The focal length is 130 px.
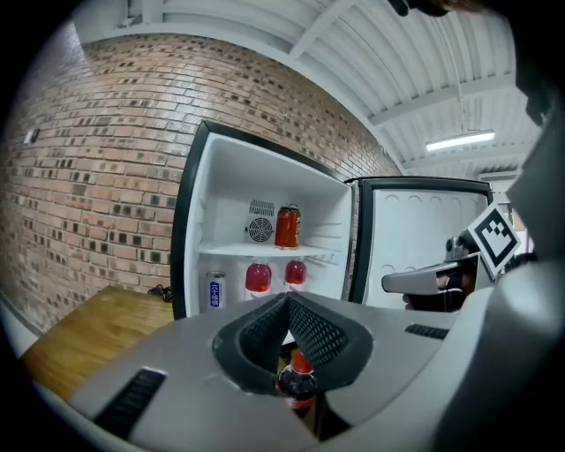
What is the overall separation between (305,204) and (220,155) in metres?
0.35

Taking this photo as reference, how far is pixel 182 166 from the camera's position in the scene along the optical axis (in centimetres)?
47.2

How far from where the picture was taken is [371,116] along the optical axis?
1.43 metres

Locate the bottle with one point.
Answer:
[299, 382]

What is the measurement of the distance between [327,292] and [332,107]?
1.47m

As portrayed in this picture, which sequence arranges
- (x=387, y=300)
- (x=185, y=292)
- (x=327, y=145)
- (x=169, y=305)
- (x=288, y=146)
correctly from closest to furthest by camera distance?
(x=185, y=292)
(x=387, y=300)
(x=169, y=305)
(x=288, y=146)
(x=327, y=145)

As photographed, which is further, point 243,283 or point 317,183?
point 243,283

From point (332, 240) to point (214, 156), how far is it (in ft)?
1.24

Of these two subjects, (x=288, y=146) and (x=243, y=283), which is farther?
(x=288, y=146)

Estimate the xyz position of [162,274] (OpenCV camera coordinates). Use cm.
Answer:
(-52.0, 21.6, 43.7)

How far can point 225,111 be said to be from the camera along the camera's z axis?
53.2cm

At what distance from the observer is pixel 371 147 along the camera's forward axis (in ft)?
4.36

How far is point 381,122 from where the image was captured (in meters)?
1.36

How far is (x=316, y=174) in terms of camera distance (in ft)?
0.98

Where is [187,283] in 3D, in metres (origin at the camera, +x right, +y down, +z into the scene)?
(-0.146, 0.090, 0.167)

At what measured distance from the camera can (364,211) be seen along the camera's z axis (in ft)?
1.03

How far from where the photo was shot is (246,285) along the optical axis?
30.0 cm

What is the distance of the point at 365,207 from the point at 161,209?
732mm
